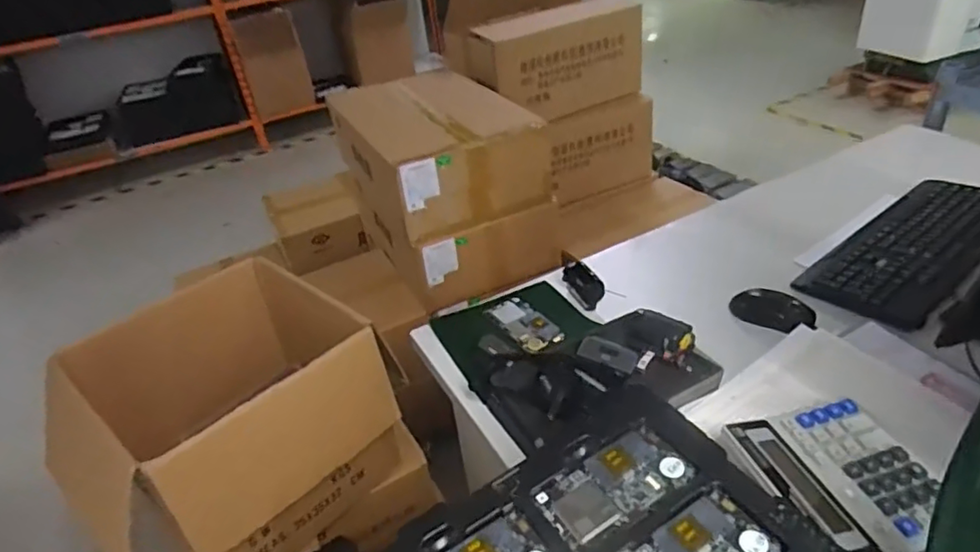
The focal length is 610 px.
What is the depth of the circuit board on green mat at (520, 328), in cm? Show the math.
Opposite edges: (484, 311), (564, 338)
Physical span ≈ 12.4 cm
Span in the image = √((564 - 484)² + (338 - 311)²) = 84 px
Distance = focal length · physical span / span in the image = 610 · 12.4 / 84 = 90.0 cm
